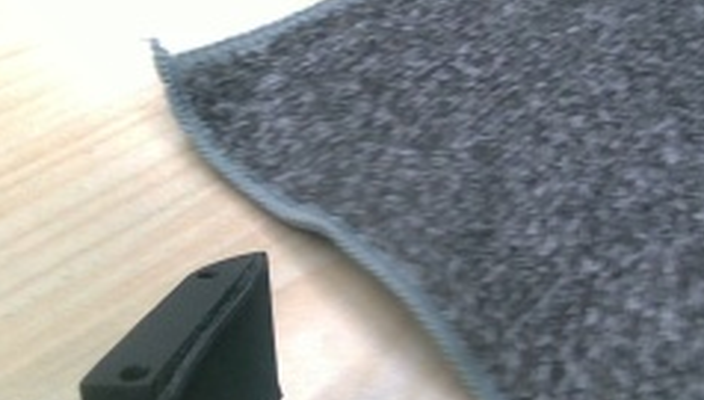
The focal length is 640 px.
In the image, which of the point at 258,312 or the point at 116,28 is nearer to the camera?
the point at 258,312

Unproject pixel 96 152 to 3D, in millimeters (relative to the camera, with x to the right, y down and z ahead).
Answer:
(-62, -11, 167)

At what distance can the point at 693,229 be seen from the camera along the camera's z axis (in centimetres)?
15.0

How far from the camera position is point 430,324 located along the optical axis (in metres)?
0.132

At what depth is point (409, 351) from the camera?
139 millimetres

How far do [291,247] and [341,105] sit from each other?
0.040 metres

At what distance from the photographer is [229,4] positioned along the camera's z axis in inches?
7.87

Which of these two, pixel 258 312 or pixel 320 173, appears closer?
pixel 258 312

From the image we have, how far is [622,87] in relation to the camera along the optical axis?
0.177 m

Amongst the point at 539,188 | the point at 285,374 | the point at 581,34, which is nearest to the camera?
the point at 285,374

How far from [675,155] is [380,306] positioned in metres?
0.090

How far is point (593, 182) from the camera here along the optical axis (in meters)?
0.157

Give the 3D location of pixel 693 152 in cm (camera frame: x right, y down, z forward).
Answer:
(9.2, -1.3, 16.5)

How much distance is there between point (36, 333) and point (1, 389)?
1.3cm

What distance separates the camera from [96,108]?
0.574 feet

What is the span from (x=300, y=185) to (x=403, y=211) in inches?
1.00

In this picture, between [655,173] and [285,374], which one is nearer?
[285,374]

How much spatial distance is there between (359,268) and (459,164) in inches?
1.42

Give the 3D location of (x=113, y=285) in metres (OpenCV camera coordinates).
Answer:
(-0.051, 0.019, 0.146)

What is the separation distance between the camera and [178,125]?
0.173m

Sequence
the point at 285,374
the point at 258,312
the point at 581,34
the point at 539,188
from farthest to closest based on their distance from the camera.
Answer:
the point at 581,34 > the point at 539,188 > the point at 285,374 > the point at 258,312

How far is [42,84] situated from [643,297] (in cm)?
15.9

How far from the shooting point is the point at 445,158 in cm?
15.9
